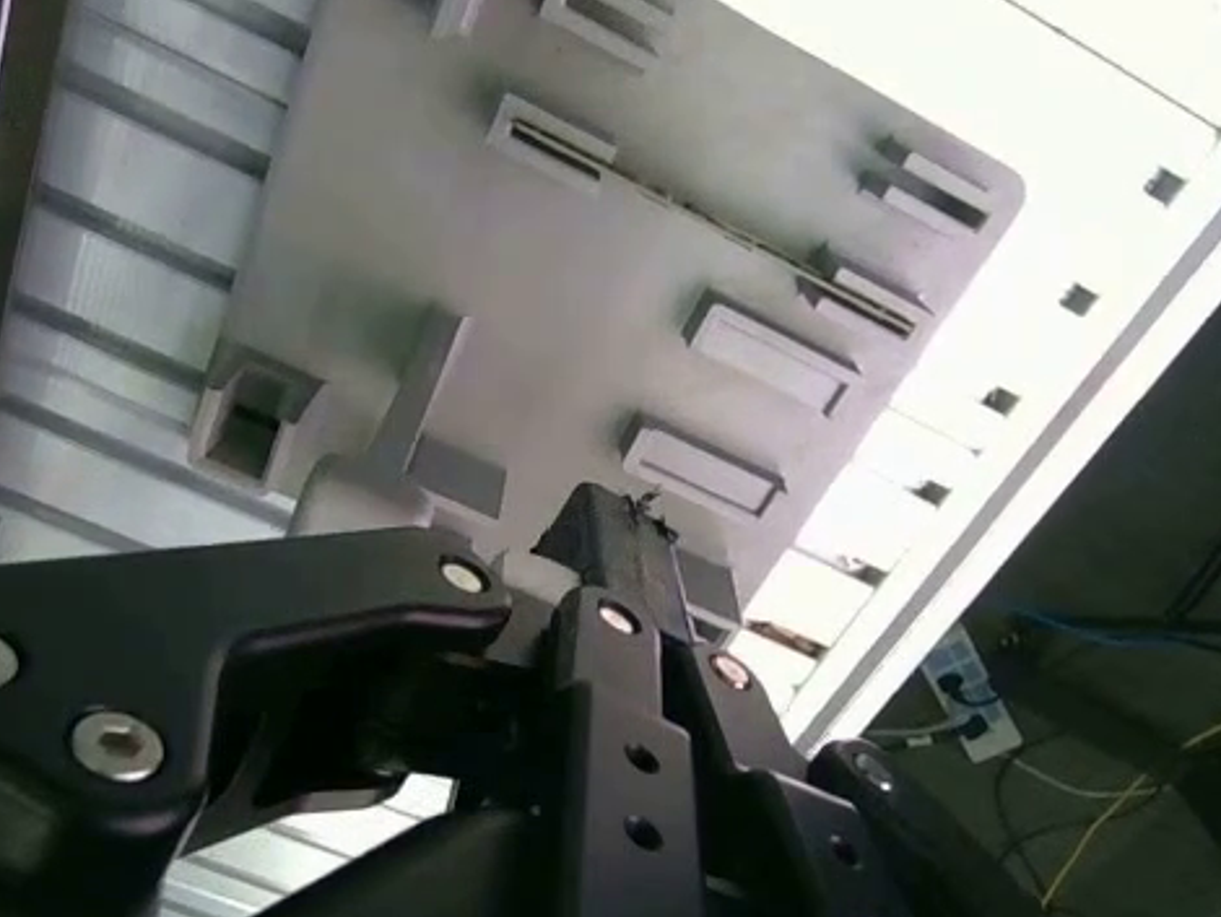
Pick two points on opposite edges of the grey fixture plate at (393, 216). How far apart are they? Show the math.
Actual size ~ 21.8 cm
Opposite edges: (272, 173), (907, 369)
Size in pixels = sqrt((907 - 272)**2 + (369 - 173)**2) = 665 px
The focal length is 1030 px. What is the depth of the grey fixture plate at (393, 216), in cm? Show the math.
Distance from the camera = focal length * actual size / size in pixels = 1030 * 21.8 / 665 = 33.8 cm
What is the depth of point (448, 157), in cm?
31.8
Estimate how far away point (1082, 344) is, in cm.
34.8
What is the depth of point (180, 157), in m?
0.327
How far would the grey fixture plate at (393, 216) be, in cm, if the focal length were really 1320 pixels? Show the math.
Distance from the camera = focal length * actual size / size in pixels = 1320 * 21.8 / 665 = 43.3 cm
